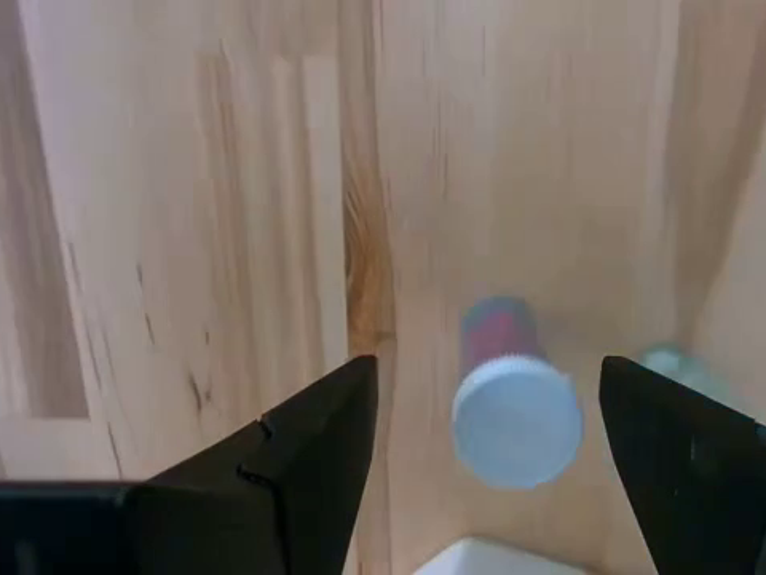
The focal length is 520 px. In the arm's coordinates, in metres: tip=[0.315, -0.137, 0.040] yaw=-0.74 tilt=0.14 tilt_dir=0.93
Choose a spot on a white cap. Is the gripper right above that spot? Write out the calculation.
White cap: pixel (517, 414)
Where the gripper would land: (487, 316)
Error right in the image ≈ 0.003 m
Error up in the image ≈ -0.004 m
Image right, in the arm's axes = (cos(yaw), sin(yaw)) = (cos(-0.74), sin(-0.74)) = (0.738, -0.674)
Image up, in the arm's axes = (-sin(yaw), cos(yaw)) = (0.674, 0.738)
Move = error right × image right + error up × image up = 0.003 × (0.738, -0.674) + (-0.004) × (0.674, 0.738) = (0.000, -0.005) m
New position = tip + move = (0.315, -0.137) + (0.000, -0.005) = (0.315, -0.142) m
Distance to move = √(0.000² + (-0.005)²) = 0.005 m
Lined up (within 0.02 m)? 0.005 < 0.02, so yes
